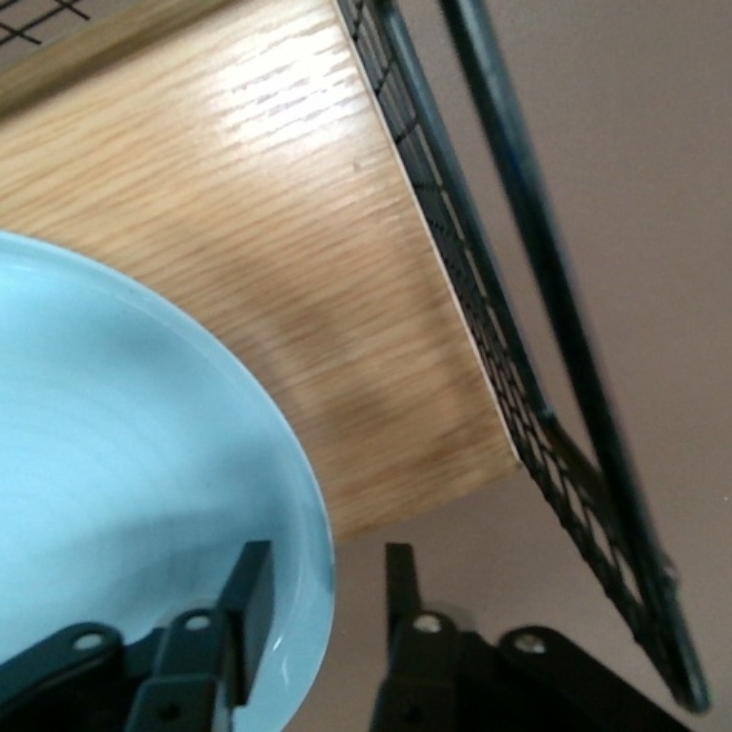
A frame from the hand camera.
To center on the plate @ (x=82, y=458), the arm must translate left.
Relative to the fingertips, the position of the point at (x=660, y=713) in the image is lower.
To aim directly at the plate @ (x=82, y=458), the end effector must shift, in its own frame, up.
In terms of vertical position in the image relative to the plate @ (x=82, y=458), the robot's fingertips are further down.
